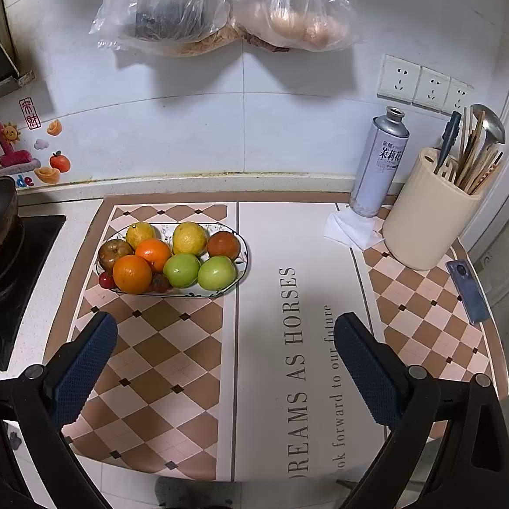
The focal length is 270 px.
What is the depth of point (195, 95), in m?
0.454
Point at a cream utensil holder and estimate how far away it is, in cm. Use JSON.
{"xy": [431, 212], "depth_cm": 36.3}
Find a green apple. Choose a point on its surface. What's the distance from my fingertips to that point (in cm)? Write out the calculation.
Where the fingertips would meet: pixel (226, 312), depth ~ 12.9 cm
Green apple: pixel (217, 273), depth ~ 41.4 cm
Forward = object depth - fingertip depth = 41.4 - 12.9 = 28.5 cm
Right of the fingertips ~ -1.2 cm
Down from the fingertips ~ 1.8 cm
Total distance = sqrt(forward**2 + right**2 + down**2) = sqrt(28.5**2 + (-1.2)**2 + 1.8**2) = 28.6 cm
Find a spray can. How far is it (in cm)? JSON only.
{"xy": [387, 139], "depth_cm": 40.8}
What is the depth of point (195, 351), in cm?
38.7
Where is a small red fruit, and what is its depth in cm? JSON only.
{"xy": [106, 281], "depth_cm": 41.6}
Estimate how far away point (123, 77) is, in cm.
41.7
